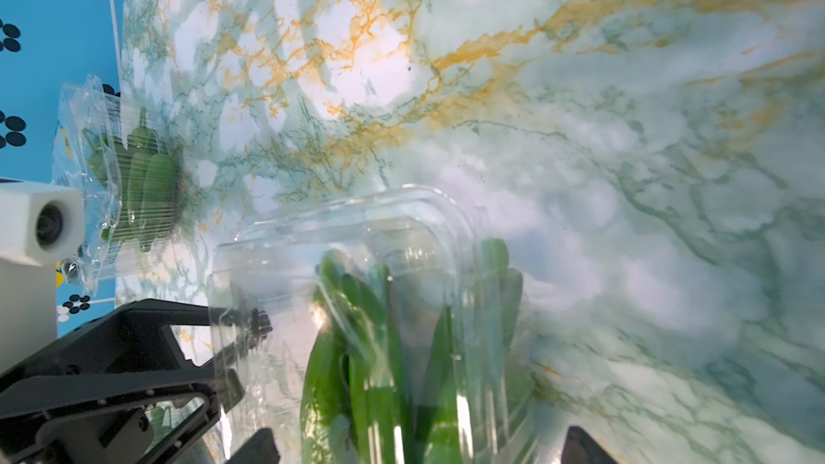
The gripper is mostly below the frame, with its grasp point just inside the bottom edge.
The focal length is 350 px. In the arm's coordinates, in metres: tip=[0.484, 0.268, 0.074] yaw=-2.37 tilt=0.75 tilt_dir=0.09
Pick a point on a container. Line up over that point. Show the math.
Container: pixel (114, 157)
Going straight down, the gripper lands at: (493, 380)
Error right in the picture ≈ -0.348 m
Error up in the picture ≈ 0.120 m
Picture right, in the arm's axes = (cos(yaw), sin(yaw)) = (cos(-2.37), sin(-2.37)) = (-0.717, -0.697)
Picture up, in the arm's axes = (-sin(yaw), cos(yaw)) = (0.697, -0.717)
Move = error right * picture right + error up * picture up = -0.348 * (-0.717, -0.697) + 0.120 * (0.697, -0.717) = (0.333, 0.157) m
Goal = tip + move = (0.484, 0.268) + (0.333, 0.157) = (0.817, 0.425) m
Distance to move = sqrt(0.333^2 + 0.157^2) = 0.368 m
Lined up already (within 0.02 m)? 0.368 >= 0.02, so no
